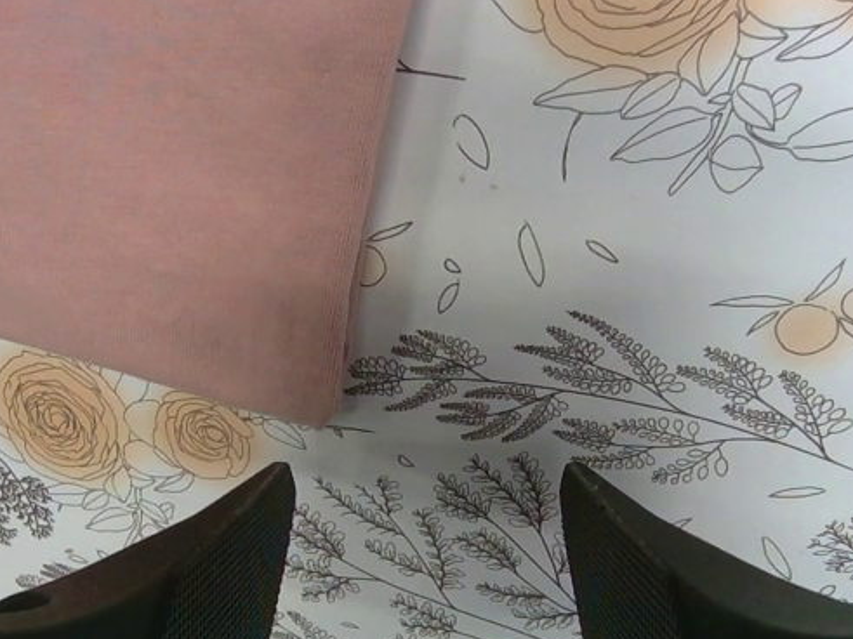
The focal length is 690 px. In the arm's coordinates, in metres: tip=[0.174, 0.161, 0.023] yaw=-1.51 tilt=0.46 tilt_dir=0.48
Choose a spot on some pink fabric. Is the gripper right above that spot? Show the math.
Pink fabric: at (127, 157)
Going straight down, the gripper lands at: (437, 449)
Error right in the picture ~ -0.066 m
Error up in the picture ~ 0.065 m
Picture right, in the arm's axes = (cos(yaw), sin(yaw)) = (cos(-1.51), sin(-1.51)) = (0.061, -0.998)
Picture up, in the arm's axes = (-sin(yaw), cos(yaw)) = (0.998, 0.061)
Move = error right * picture right + error up * picture up = -0.066 * (0.061, -0.998) + 0.065 * (0.998, 0.061) = (0.061, 0.070) m
Target = tip + move = (0.174, 0.161) + (0.061, 0.070) = (0.235, 0.231) m
Length of the move = sqrt(0.061**2 + 0.070**2) = 0.093 m
Lined up (within 0.02 m)? 0.093 >= 0.02, so no
